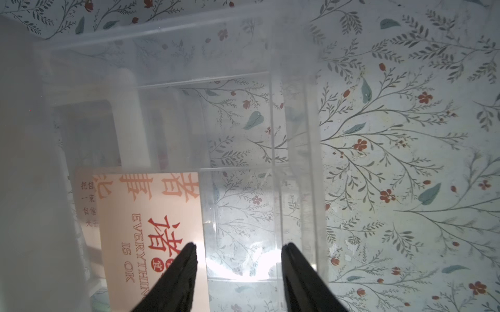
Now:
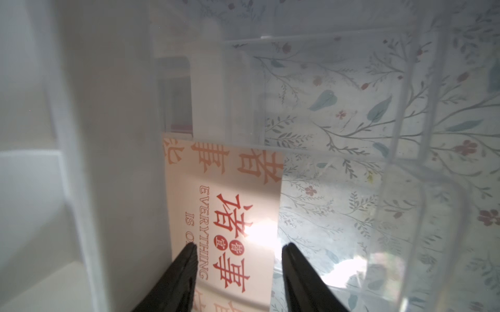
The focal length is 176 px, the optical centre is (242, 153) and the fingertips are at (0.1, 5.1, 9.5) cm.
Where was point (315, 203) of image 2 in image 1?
[262, 211]
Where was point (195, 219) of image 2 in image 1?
[132, 247]
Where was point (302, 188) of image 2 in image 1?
[249, 198]
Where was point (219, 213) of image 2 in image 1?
[152, 236]
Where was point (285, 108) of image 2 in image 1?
[223, 130]
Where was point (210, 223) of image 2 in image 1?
[145, 248]
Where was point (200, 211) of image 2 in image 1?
[135, 239]
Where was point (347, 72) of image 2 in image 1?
[267, 95]
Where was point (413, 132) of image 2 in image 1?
[324, 138]
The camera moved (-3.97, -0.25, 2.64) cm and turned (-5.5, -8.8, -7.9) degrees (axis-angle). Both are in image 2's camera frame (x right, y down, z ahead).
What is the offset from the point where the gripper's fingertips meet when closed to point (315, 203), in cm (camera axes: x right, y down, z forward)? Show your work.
In image 1: (262, 211)
Lens distortion: small
With the camera's turn undone = (262, 211) rotated by (5.5, 8.8, 7.9) degrees = (282, 198)
Parallax in x = 282 − 315 = -33 px
Pixels from centre = 282 − 242 = 40 px
Depth = (focal length × move right − pixels from centre × move ahead) ÷ parallax = (176 × (-3.97) − 40 × 2.64) ÷ (-33) = (-698.72 − 105.6) ÷ (-33) = -804.32 ÷ (-33) = 24.4 cm
Right of the camera ≈ 10.1 cm
Down from the camera ≈ 6.6 cm
Offset = (right, down, depth) − fingertips = (10.1, 6.6, 24.4) − (0.1, 5.1, 9.5) = (10.0, 1.5, 14.9) cm
Between the fingers? no
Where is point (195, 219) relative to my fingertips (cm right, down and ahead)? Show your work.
In image 1: (132, 247)
Lens distortion: small
With the camera's turn undone = (132, 247) rotated by (5.5, 8.8, 7.9) degrees = (161, 208)
Parallax in x = 161 − 195 = -34 px
Pixels from centre = 161 − 242 = -81 px
Depth = (focal length × move right − pixels from centre × move ahead) ÷ parallax = (176 × (-3.97) − (-81) × 2.64) ÷ (-34) = (-698.72 − (-213.84)) ÷ (-34) = -484.88 ÷ (-34) = 14.3 cm
Right of the camera ≈ -3.8 cm
Down from the camera ≈ 5.0 cm
Offset = (right, down, depth) − fingertips = (-3.8, 5.0, 14.3) − (0.1, 5.1, 9.5) = (-3.9, -0.1, 4.8) cm
Between the fingers? no
